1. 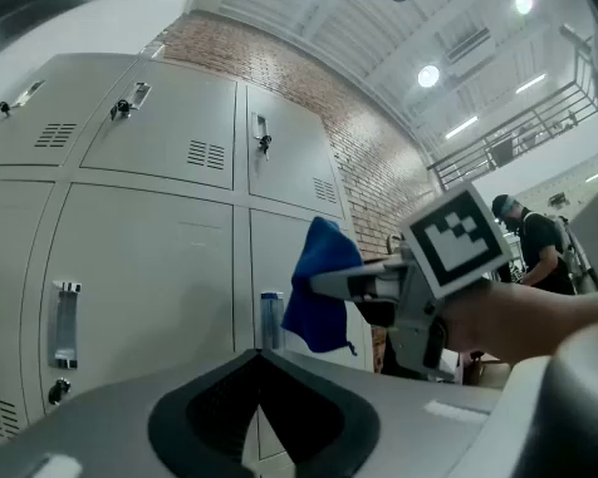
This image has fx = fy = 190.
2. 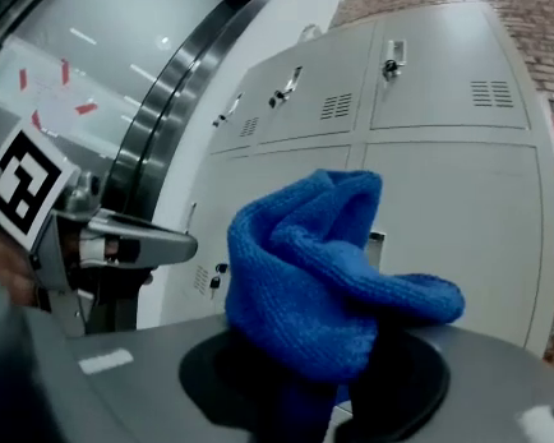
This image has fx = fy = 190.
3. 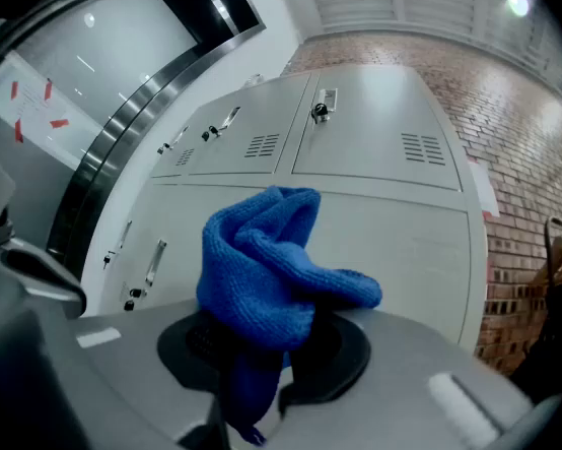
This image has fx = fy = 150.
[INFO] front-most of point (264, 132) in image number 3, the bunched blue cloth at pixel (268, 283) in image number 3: the bunched blue cloth at pixel (268, 283) in image number 3
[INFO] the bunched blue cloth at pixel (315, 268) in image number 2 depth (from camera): 0.068 m
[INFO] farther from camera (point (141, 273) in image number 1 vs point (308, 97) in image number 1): point (308, 97) in image number 1
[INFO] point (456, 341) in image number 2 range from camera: 0.045 m
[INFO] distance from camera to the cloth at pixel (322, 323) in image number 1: 0.215 m
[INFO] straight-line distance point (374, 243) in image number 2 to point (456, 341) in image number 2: 0.212 m
